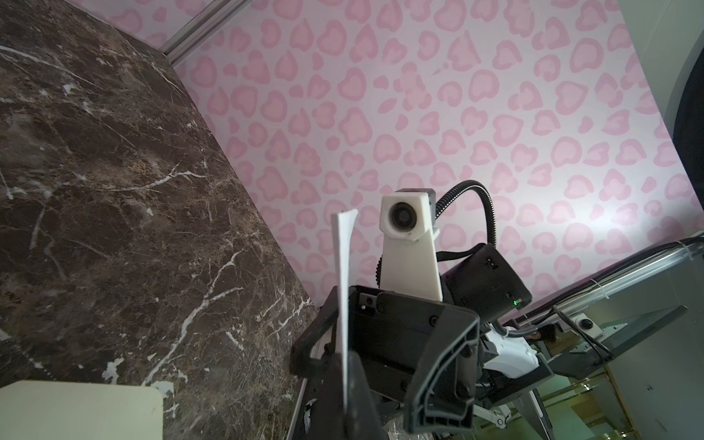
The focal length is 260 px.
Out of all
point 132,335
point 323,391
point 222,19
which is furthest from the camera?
point 222,19

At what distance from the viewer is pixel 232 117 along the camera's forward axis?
0.660m

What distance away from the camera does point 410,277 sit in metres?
0.201

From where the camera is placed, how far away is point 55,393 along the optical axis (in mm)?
186

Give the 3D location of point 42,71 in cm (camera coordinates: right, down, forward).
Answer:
(-37.4, -16.7, 29.4)

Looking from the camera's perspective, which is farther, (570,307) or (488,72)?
(570,307)

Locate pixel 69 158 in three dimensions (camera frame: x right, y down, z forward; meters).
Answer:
(-0.318, -0.065, 0.275)

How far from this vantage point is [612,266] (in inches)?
26.93

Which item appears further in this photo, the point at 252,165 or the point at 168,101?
the point at 252,165

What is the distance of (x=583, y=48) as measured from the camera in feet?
2.005

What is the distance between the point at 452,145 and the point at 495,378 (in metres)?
0.480

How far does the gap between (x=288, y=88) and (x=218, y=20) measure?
0.689 ft

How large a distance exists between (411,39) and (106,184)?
649mm

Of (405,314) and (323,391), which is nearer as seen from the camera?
(323,391)

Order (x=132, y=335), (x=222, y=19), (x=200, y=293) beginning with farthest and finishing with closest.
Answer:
(x=222, y=19)
(x=200, y=293)
(x=132, y=335)

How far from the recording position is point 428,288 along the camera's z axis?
0.194 m

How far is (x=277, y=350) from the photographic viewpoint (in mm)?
447

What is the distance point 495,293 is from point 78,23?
0.673 meters

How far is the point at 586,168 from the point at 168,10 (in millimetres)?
1022

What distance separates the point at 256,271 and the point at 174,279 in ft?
0.609

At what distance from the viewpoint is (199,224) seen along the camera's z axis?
1.382 feet

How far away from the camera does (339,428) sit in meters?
0.062

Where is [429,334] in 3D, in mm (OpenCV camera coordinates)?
(52, 72, 174)
